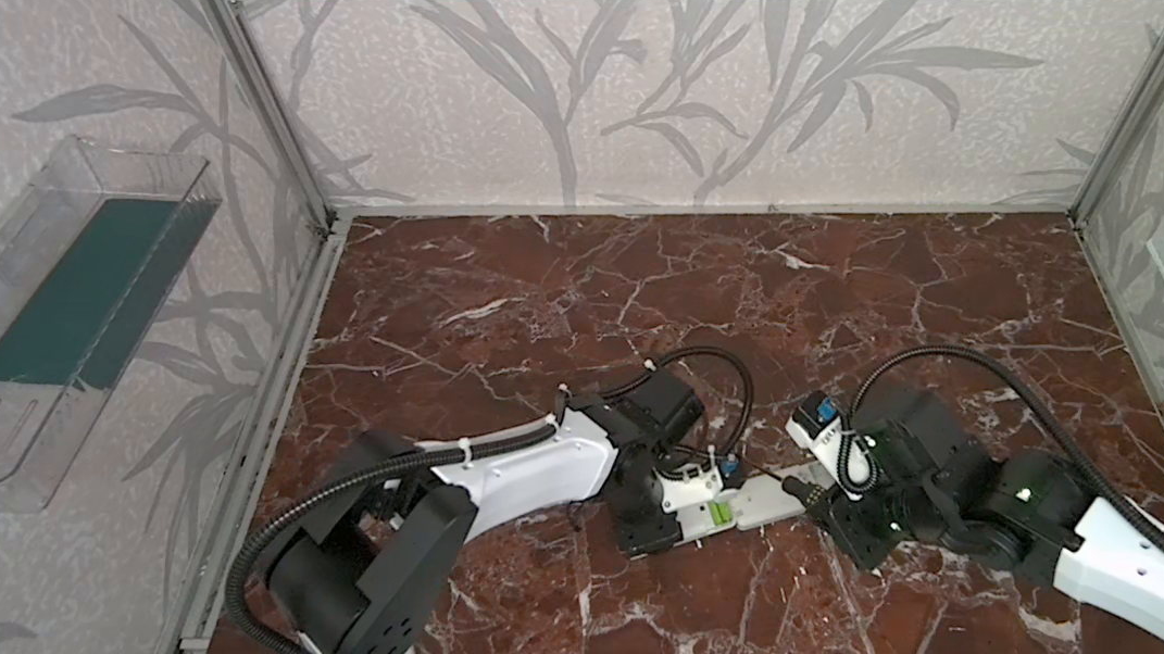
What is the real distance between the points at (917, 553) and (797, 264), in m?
0.445
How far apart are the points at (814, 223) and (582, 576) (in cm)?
63.5
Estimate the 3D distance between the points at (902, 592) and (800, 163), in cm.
63.6
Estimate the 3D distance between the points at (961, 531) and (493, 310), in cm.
74.1
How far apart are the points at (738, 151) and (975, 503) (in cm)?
75.7
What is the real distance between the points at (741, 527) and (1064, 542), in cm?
45.1
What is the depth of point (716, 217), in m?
1.254
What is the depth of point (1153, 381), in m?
1.109
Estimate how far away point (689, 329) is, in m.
1.109
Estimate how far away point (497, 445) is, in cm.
56.7
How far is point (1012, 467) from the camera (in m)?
0.566
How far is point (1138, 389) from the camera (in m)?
1.057
